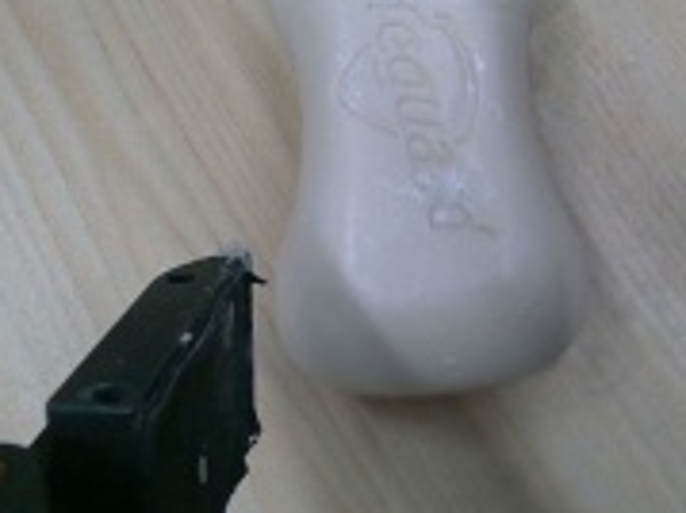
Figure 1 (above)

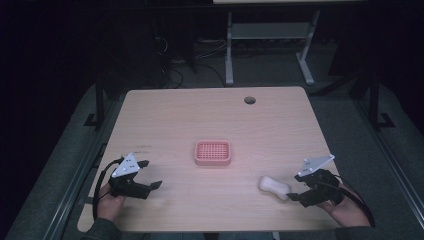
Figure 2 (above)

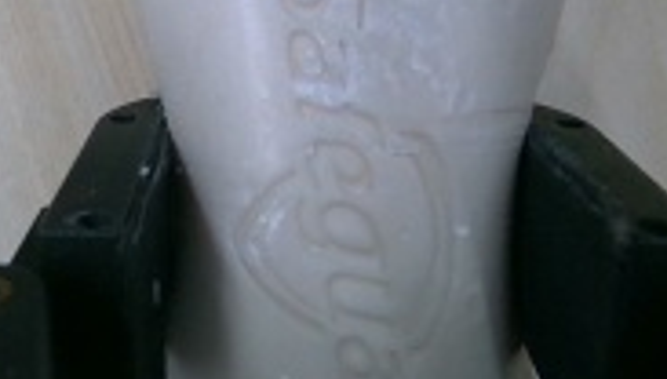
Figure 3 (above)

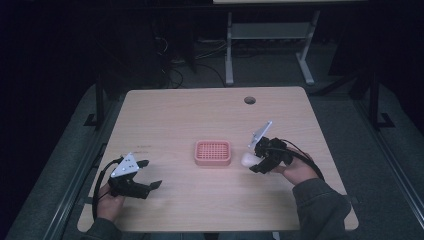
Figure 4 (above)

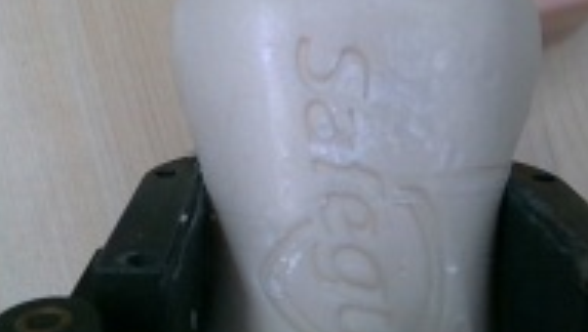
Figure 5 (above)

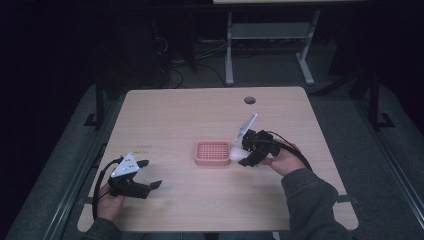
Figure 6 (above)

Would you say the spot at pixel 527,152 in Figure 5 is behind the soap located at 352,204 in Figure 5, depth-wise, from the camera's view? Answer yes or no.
yes

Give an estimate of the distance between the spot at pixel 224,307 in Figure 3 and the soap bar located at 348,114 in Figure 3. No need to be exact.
2cm

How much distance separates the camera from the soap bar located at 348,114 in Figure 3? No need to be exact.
7cm

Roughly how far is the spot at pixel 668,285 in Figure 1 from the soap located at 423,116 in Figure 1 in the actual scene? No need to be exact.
6cm

